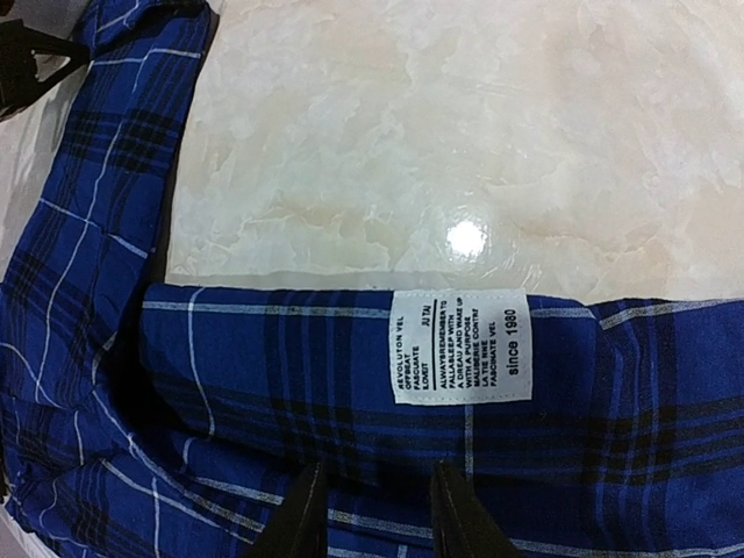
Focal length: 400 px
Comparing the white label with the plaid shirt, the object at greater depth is the plaid shirt.
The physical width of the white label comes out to 4.9cm.
